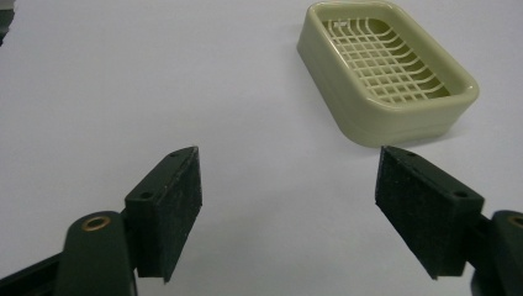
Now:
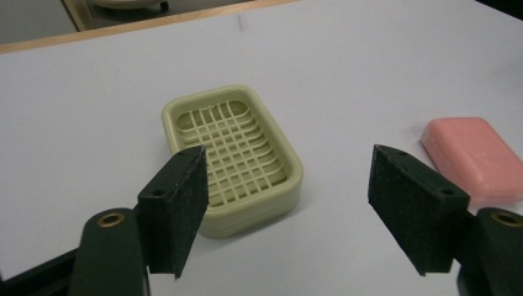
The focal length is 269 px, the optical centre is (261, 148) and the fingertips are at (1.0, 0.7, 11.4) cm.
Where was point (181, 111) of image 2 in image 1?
[323, 17]
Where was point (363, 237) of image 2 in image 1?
out of view
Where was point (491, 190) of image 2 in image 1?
out of view
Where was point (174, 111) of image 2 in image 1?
[318, 15]
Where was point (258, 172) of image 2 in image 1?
[412, 88]
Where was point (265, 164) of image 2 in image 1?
[419, 82]
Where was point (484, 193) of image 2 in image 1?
out of view
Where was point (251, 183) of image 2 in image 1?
[407, 95]
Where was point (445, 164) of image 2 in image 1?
out of view
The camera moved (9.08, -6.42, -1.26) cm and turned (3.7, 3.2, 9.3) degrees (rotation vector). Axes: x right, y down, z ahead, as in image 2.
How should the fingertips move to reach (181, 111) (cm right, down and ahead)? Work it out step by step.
Match in image 1: (323, 17)
Lens distortion: small
With the camera's turn undone = (323, 17) rotated by (-3.7, -3.2, -9.3) degrees = (286, 32)
Disparity in x = 286 - 181 = 105 px
Pixels from centre = 286 - 261 = 25 px
Depth = (focal length * move right - pixels from centre * move ahead) / disparity = (269 * 9.08 - 25 * (-1.26)) / 105 = (2442.52 - (-31.5)) / 105 = 2474.02 / 105 = 23.6 cm
Right of the camera = (x - centre x) * depth / focal length = (181 - 261) * 23.6 / 269 = -7.0 cm
Down from the camera = (y - centre y) * depth / focal length = (111 - 148) * 23.6 / 269 = -3.2 cm
From the fingertips = (right, down, depth) - fingertips = (-7.0, -3.2, 23.6) - (1.0, 0.7, 11.4) = (-8.0, -3.9, 12.2) cm
If I closed now, would that point be between the fingertips? no
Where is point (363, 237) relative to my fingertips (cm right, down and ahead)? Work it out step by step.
Match in image 1: out of view, so can't triangulate
Depth: about 19.3 cm
Right of the camera = (x - centre x) * depth / focal length = (363 - 261) * 19.3 / 269 = 7.3 cm
Down from the camera = (y - centre y) * depth / focal length = (237 - 148) * 19.3 / 269 = 6.4 cm
From the fingertips = (right, down, depth) - fingertips = (7.3, 6.4, 19.3) - (1.0, 0.7, 11.4) = (6.3, 5.7, 7.9) cm
If I closed now, would that point be between the fingertips? no
